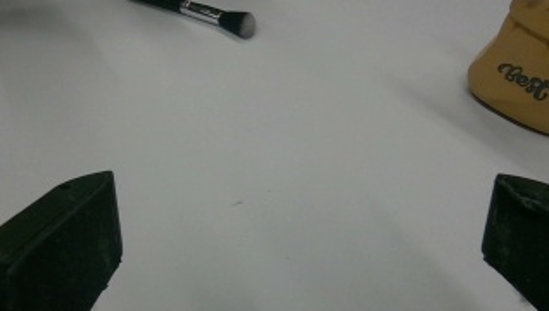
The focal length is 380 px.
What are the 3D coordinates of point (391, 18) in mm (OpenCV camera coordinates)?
(108, -128, 352)

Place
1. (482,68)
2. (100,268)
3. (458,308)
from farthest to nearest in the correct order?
1. (482,68)
2. (458,308)
3. (100,268)

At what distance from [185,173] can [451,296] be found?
0.150 metres

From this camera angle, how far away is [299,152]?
0.754 feet

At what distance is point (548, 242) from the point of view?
2.93 inches

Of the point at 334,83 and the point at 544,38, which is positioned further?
the point at 334,83

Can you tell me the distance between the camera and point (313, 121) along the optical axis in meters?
0.250

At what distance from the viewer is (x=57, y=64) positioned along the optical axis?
299 mm

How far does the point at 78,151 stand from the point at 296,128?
138 mm

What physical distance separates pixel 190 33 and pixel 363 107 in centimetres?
17.0

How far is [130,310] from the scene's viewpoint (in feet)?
0.533

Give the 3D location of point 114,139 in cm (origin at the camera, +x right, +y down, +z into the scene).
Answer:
(-10.2, -1.0, 23.9)

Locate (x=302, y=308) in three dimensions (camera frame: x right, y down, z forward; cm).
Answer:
(1.2, 6.7, 16.4)

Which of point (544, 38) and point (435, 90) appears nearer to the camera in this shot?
point (544, 38)

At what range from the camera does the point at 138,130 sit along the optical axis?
24.4 cm

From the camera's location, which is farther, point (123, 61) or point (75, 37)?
point (75, 37)

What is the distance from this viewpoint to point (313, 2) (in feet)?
1.232

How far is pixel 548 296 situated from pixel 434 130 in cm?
18.1

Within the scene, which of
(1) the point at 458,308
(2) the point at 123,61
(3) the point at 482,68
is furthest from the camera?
(2) the point at 123,61

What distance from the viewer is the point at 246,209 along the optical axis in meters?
0.200

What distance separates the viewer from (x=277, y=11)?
0.362 m

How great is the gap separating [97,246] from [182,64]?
0.791 ft

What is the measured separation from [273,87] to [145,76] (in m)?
0.099
